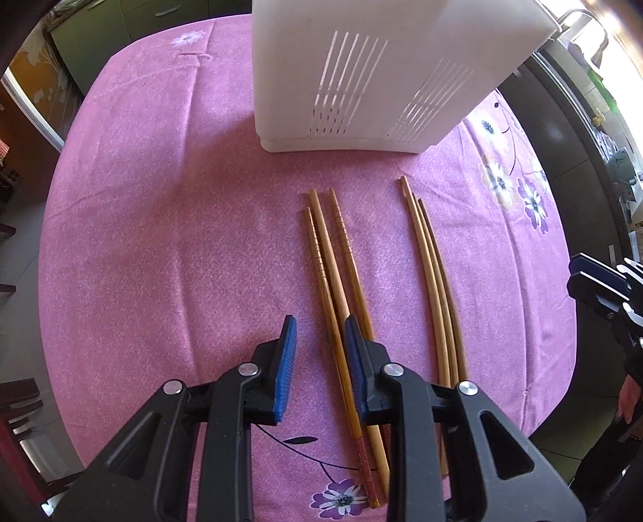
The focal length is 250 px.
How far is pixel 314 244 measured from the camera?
0.470 feet

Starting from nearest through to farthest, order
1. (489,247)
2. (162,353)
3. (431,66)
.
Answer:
(431,66), (162,353), (489,247)

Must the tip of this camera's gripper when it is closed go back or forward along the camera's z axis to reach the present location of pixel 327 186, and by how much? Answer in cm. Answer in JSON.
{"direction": "forward", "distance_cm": 2.3}

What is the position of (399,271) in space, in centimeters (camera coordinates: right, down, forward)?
(5.1, 0.5, 15.2)

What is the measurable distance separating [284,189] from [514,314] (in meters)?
0.219

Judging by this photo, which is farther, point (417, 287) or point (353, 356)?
point (417, 287)

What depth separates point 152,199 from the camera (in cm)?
13.1

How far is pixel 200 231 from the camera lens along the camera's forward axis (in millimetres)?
134

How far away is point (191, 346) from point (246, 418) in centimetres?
7.6

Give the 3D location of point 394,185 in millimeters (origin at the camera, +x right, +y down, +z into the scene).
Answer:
(53, -55, 164)

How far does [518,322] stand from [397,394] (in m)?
0.187

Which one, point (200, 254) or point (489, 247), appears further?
point (489, 247)

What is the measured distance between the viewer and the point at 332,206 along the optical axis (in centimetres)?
15.1

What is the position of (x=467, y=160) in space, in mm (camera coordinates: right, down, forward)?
(139, -96, 187)

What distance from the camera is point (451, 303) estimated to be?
15.4 centimetres

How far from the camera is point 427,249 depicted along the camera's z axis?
15.6cm

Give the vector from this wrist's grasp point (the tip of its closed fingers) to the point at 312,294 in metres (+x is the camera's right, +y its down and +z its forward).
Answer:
(-0.003, -0.017, 0.009)

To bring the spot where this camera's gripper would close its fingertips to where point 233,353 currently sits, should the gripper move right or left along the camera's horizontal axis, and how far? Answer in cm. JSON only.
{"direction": "left", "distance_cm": 4.7}

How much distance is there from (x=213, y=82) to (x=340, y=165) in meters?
0.138

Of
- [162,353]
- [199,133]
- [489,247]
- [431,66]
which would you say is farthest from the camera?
[489,247]

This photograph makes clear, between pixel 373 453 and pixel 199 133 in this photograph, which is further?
pixel 199 133

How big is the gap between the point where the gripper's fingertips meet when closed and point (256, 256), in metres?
0.053

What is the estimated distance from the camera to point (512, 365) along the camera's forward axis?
0.520 ft

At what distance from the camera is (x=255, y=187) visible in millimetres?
145

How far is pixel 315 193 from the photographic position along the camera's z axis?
149mm

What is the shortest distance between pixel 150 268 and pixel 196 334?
0.161ft

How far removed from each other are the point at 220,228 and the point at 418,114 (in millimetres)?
138
